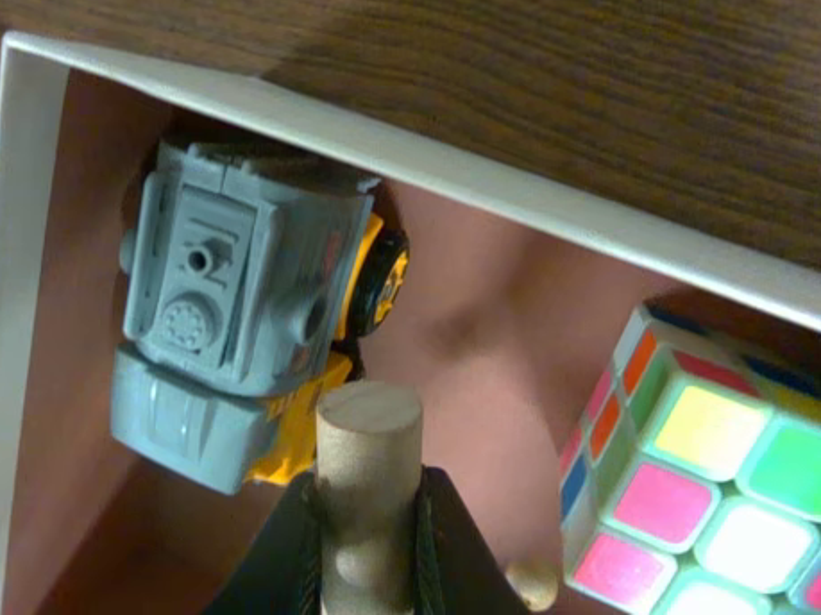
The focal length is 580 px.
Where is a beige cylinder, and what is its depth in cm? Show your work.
Location: (369, 415)
Opposite edges: (321, 498), (412, 498)
Size in pixels = 412 − 321 = 91 px
Real size ≈ 1.3 cm
Depth = focal length × real size ÷ size in pixels = 580 × 1.3 ÷ 91 = 8.3 cm
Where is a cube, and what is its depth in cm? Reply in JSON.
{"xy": [755, 546], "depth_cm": 11.4}
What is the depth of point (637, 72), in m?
0.151
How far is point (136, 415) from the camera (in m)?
0.140
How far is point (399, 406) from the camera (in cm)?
8.5
